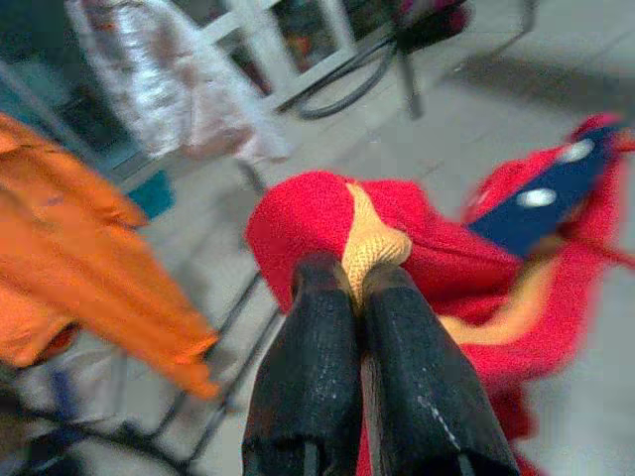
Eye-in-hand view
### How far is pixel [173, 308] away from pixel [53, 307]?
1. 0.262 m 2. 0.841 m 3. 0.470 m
1. 0.262 m

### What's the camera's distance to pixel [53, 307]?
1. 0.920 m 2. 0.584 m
2. 0.584 m

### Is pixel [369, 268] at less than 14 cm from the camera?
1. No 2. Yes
2. Yes

